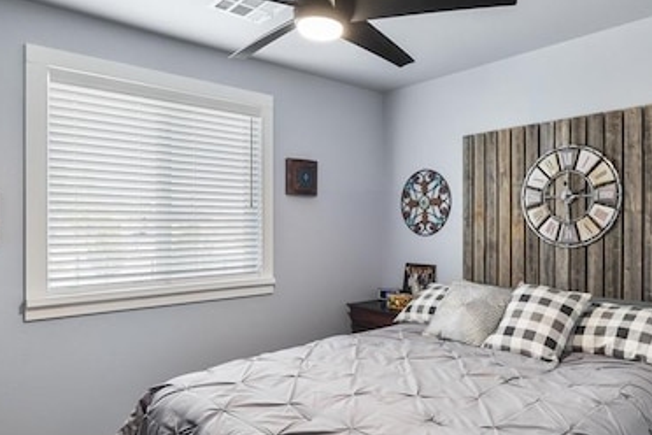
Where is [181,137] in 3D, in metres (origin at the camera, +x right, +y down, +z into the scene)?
(-0.89, -0.51, 3.30)

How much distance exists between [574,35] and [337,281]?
243cm

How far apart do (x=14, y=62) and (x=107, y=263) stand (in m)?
1.13

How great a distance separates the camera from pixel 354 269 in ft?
13.3

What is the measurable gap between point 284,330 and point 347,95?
6.31 ft

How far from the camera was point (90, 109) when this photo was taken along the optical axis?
9.78ft

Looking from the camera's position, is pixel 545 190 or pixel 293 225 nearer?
pixel 545 190

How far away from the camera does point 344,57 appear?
3385mm

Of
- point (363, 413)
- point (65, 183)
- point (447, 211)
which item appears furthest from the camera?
point (447, 211)

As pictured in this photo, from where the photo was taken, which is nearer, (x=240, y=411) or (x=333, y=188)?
(x=240, y=411)

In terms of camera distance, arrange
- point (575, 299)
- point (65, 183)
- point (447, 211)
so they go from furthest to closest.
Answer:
point (447, 211), point (65, 183), point (575, 299)

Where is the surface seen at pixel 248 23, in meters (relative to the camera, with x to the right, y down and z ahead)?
(-0.41, -1.09, 2.87)

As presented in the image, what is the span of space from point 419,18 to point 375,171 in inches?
65.4

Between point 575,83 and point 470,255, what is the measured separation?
1342 mm

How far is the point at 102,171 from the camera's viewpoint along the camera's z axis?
3010 millimetres

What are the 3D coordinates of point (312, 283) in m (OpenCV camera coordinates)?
(-0.08, 0.51, 3.82)

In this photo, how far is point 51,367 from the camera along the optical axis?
9.29 feet

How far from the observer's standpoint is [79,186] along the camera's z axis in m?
2.94

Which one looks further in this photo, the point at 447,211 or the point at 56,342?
the point at 447,211

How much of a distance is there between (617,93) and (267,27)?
2073 mm

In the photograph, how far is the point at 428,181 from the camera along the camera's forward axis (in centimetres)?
381

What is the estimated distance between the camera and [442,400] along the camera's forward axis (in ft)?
5.75

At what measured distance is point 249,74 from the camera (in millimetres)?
3534
